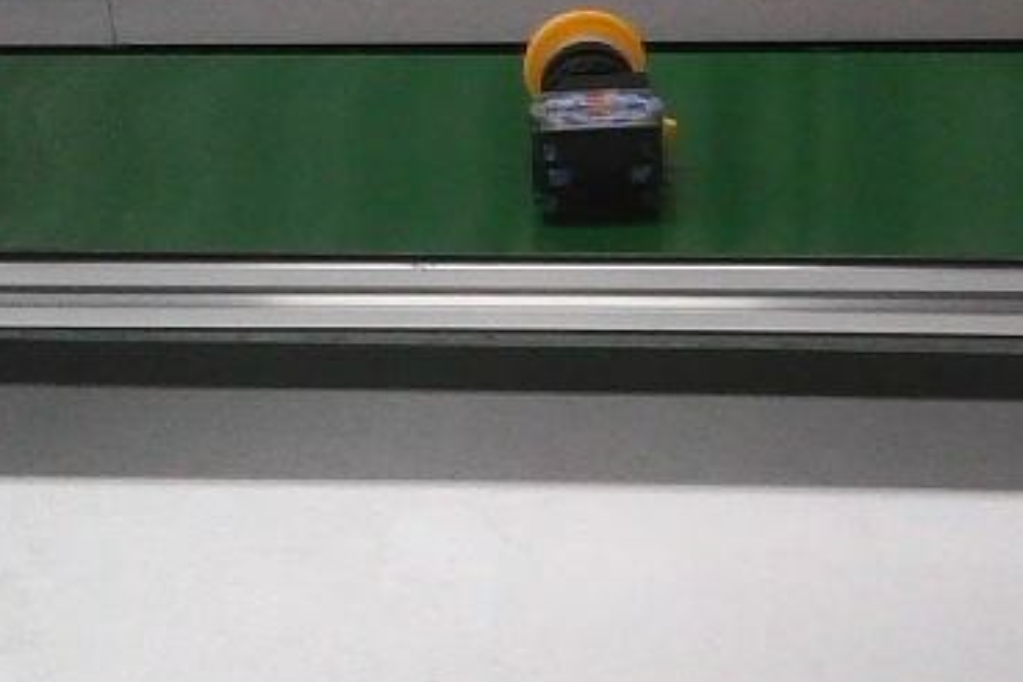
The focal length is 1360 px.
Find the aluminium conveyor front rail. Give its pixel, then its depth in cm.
(198, 300), 36.9 cm
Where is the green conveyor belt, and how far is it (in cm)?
(198, 156), 41.9 cm
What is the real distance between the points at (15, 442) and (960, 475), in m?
0.274
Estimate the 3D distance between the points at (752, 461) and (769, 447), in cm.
0.8
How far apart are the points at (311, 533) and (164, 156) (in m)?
0.130
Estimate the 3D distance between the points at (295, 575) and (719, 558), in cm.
10.8
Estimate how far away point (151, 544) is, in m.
0.359
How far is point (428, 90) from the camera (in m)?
0.465
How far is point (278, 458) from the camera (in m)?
0.390
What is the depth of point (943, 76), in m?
0.461
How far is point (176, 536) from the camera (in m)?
0.361
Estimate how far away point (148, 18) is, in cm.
70.1
